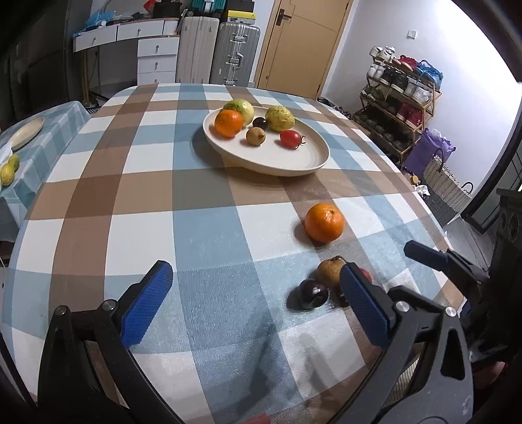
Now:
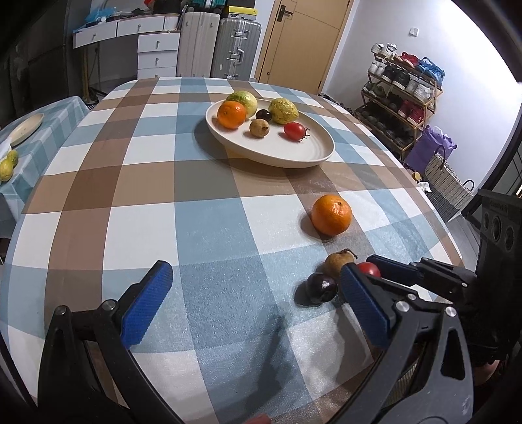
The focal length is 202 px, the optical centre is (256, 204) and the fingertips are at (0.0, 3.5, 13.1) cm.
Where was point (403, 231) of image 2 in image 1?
[398, 236]
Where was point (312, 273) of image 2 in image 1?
[304, 279]
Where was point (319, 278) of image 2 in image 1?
[311, 284]
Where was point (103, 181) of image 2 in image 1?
[104, 189]
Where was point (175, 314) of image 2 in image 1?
[173, 318]
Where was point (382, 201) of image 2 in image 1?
[377, 207]
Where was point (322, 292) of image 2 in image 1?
[313, 297]
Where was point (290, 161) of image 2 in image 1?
[285, 170]
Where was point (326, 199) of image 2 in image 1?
[319, 207]
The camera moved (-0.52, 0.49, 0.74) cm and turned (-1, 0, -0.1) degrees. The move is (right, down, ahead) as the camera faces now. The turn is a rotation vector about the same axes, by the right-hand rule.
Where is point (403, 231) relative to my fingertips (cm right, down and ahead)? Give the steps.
Match in image 1: (398, 236)
Lens distortion: too large to triangulate
Depth by eye ≈ 23.2 cm
Right of the camera ≈ 21.3 cm
Down from the camera ≈ 3.9 cm
From the fingertips = (right, down, depth) - fingertips = (21.3, 3.9, 23.2) - (0.0, 3.5, 13.1) = (21.3, 0.4, 10.1) cm
Would closing now pinch that exact spot? no
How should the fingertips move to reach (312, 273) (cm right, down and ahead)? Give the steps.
Match in image 1: (304, 279)
Lens distortion: small
Corrected for the turn = (304, 279) rotated by (1, 0, 0.1) degrees = (304, 275)
Parallax in x = 304 - 312 = -8 px, too small to triangulate
Depth by eye ≈ 14.8 cm
Right of the camera ≈ 4.4 cm
Down from the camera ≈ 5.5 cm
From the fingertips = (right, down, depth) - fingertips = (4.4, 5.5, 14.8) - (0.0, 3.5, 13.1) = (4.4, 2.0, 1.7) cm
Would closing now pinch that exact spot? no
